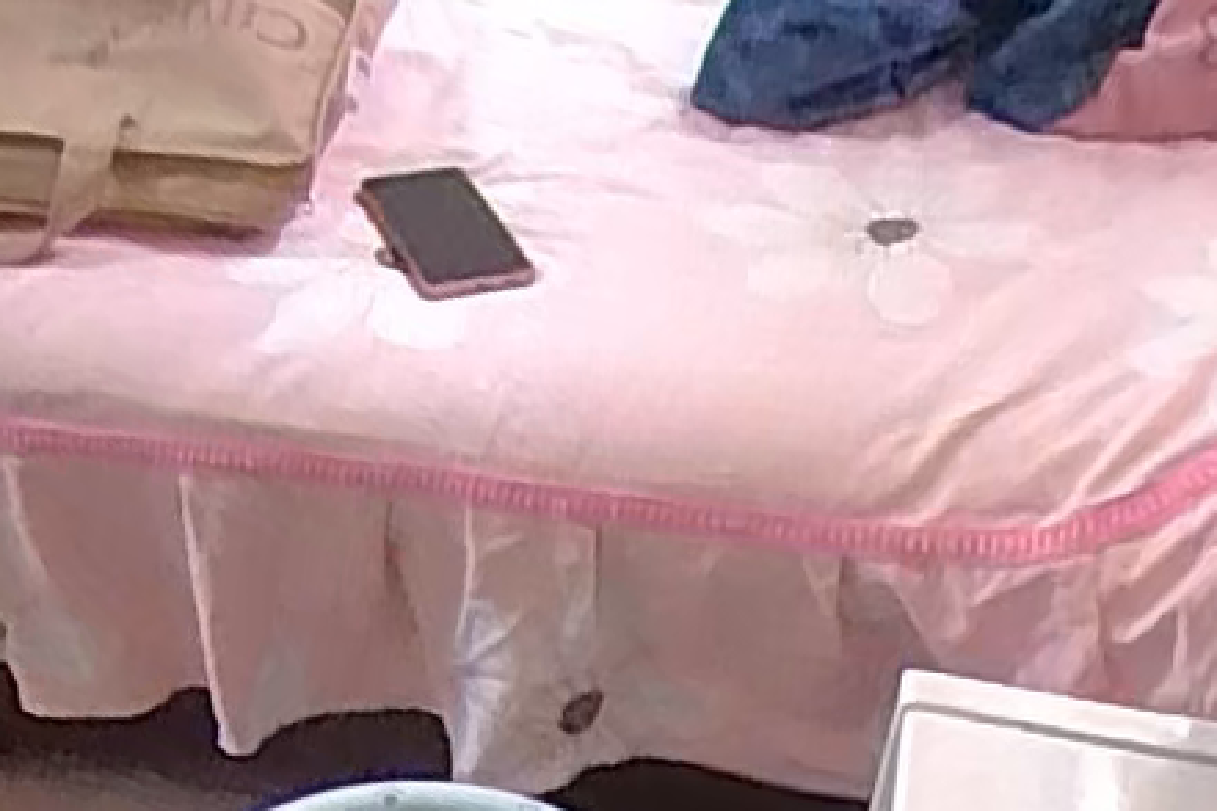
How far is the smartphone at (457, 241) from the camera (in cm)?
111.2
